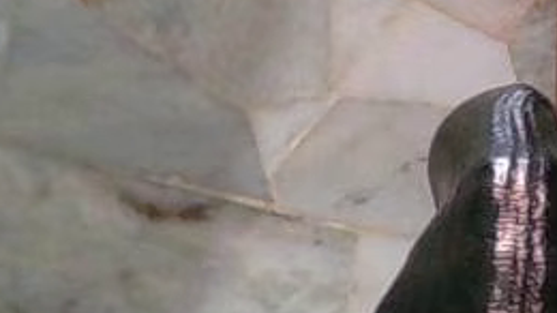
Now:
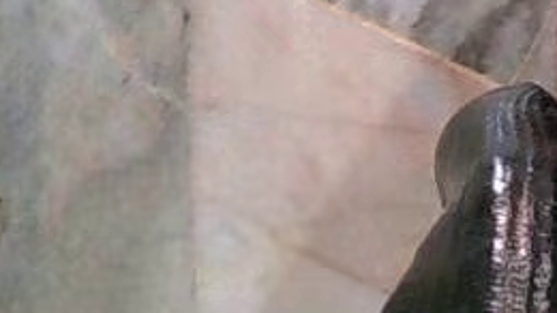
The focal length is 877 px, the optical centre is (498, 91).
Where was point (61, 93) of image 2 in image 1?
out of view
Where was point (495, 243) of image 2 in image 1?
on the gripper
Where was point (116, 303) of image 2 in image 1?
[261, 31]
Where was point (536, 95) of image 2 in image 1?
on the gripper
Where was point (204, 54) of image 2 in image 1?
out of view
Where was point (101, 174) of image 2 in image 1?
out of view
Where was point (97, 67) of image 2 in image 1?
out of view
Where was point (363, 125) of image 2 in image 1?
out of view
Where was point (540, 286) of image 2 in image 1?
on the gripper
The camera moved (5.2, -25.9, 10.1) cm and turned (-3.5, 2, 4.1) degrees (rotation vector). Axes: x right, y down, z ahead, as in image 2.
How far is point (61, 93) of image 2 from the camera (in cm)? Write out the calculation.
Same point in image 1: out of view, so can't triangulate
Estimated depth ≈ 76.7 cm
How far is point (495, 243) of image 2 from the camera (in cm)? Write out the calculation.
Same point in image 1: it moves with the camera, so can't triangulate
Estimated depth ≈ 6.2 cm
